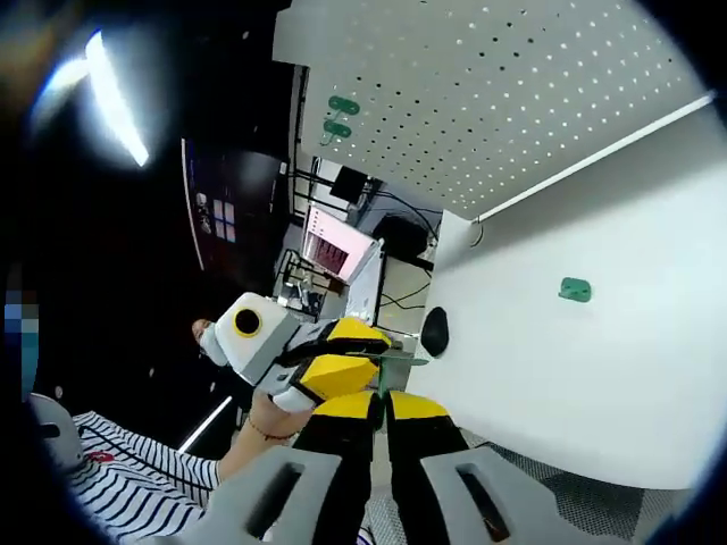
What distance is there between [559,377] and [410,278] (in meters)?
2.664

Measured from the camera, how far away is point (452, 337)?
42.4cm

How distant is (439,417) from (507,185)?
37.0 cm

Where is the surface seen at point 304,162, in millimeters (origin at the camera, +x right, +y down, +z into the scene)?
(-1562, -2478, 4539)

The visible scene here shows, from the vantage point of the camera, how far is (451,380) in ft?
1.239

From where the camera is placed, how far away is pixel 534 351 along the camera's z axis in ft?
0.796

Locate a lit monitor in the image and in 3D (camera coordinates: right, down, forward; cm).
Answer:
(340, 245), at (-12.4, -10.8, 77.7)

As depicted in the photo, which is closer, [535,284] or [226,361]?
[226,361]

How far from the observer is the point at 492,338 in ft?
1.063

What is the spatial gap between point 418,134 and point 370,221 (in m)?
2.578

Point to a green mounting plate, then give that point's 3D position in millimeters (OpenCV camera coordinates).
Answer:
(575, 290), at (220, 13, 201)

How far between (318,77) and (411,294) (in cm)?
249.4

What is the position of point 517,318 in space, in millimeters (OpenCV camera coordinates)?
(192, 55, 290)

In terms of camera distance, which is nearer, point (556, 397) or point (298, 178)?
point (556, 397)

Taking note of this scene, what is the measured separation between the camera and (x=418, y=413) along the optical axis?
8.1 centimetres

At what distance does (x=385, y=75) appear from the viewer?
205 mm

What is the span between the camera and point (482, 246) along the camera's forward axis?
16.57 inches

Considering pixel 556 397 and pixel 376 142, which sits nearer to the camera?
pixel 556 397

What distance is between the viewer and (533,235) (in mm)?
300

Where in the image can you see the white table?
(613, 375)
